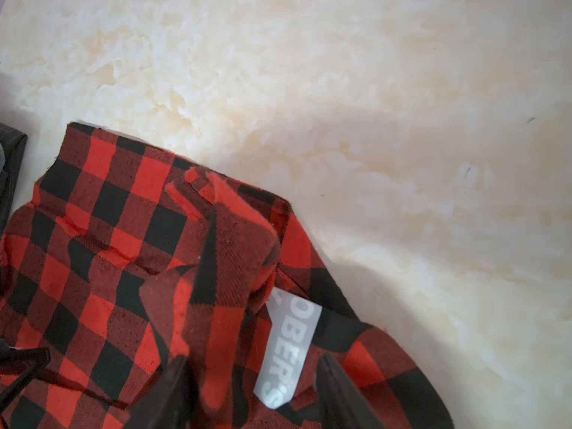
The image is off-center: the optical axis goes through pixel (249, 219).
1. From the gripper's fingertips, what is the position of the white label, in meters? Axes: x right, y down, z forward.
(0.030, 0.034, 0.086)
